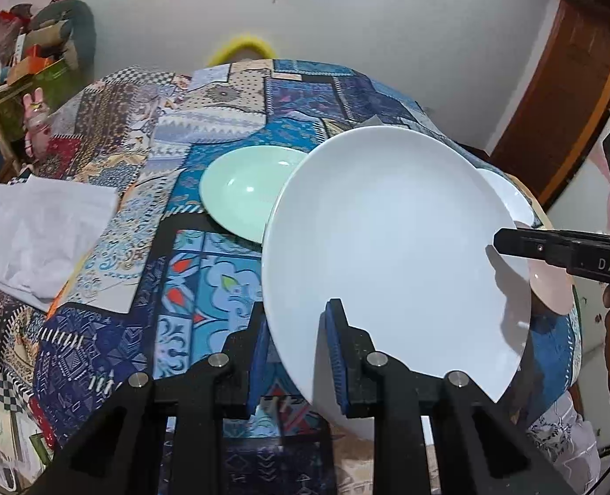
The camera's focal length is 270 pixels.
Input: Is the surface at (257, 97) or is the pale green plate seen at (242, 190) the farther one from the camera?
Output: the surface at (257, 97)
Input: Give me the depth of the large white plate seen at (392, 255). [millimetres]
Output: roughly 152 mm
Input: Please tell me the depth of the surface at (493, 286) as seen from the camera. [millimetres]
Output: roughly 157 mm
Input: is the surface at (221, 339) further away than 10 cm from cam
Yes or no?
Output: yes
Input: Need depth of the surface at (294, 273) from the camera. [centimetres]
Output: roughly 12.3 cm
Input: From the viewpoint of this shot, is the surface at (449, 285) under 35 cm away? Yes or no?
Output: yes
